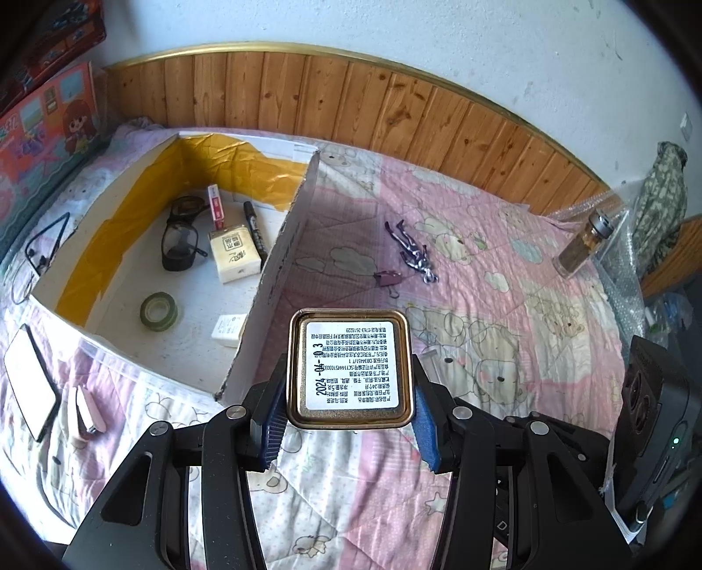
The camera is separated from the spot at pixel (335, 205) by 42.9 cm.
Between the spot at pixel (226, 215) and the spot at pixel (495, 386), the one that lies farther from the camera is the spot at pixel (226, 215).
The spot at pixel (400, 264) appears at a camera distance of 38.5 cm.
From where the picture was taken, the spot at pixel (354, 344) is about 10.0 cm away.
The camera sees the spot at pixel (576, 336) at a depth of 38.8 cm.
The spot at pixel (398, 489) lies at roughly 21.2 cm from the camera.
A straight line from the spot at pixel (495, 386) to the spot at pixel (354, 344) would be 29.6 cm long.
